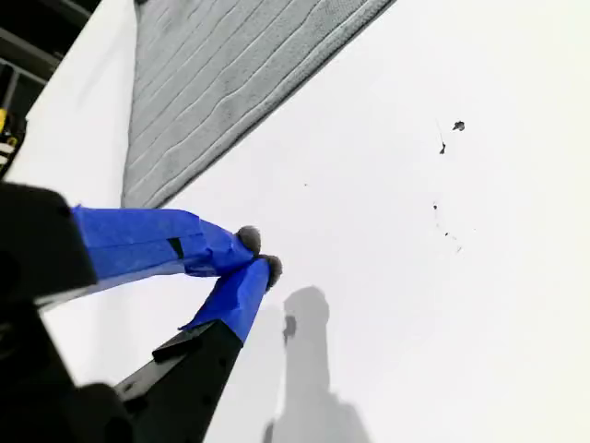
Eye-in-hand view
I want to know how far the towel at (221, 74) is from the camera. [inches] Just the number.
10.5

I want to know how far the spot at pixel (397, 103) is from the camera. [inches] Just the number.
6.1

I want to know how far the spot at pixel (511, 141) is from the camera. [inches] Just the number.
4.8

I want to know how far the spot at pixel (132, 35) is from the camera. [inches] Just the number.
17.1

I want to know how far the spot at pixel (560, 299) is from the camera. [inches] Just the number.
4.0

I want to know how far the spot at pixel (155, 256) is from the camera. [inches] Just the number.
3.5

